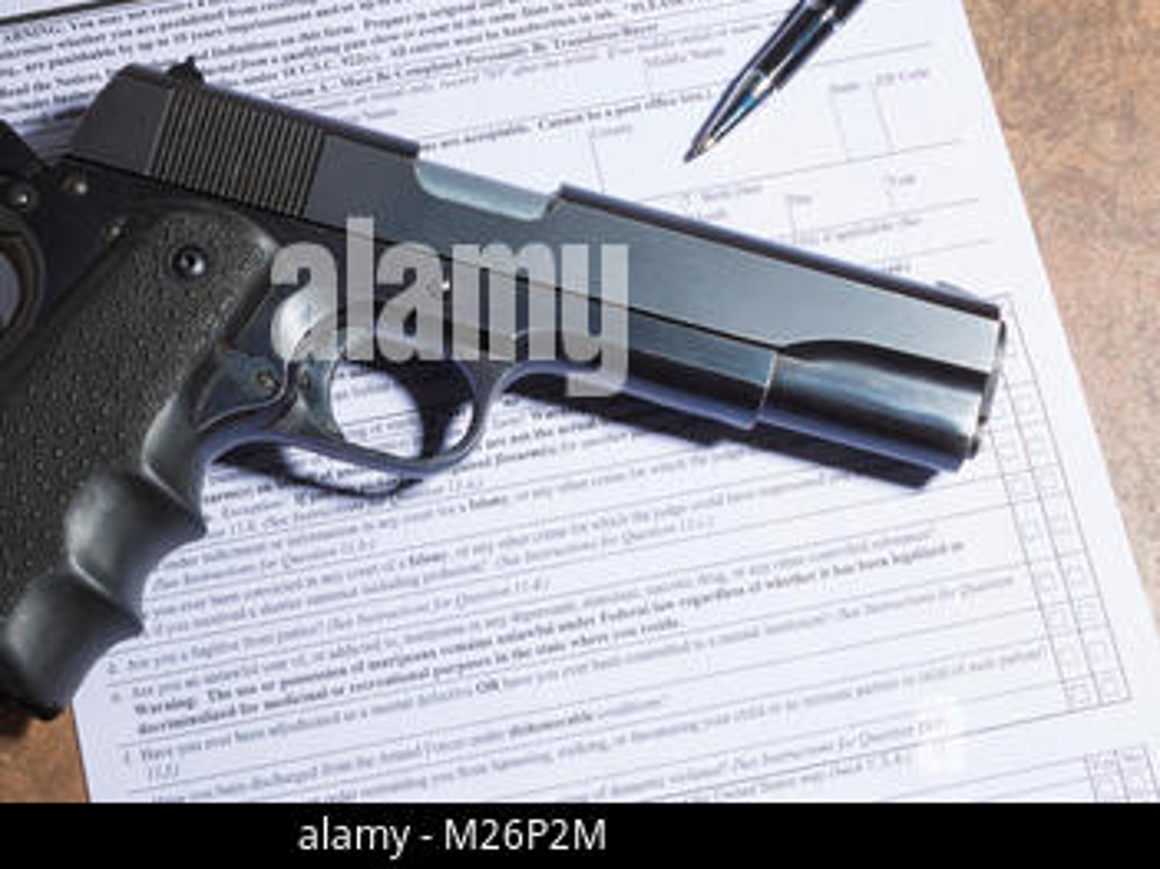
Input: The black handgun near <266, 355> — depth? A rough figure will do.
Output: About 39 centimetres
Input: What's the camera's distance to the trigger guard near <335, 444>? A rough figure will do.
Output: About 40 centimetres
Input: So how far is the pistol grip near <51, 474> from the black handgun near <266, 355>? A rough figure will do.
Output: About 5 centimetres
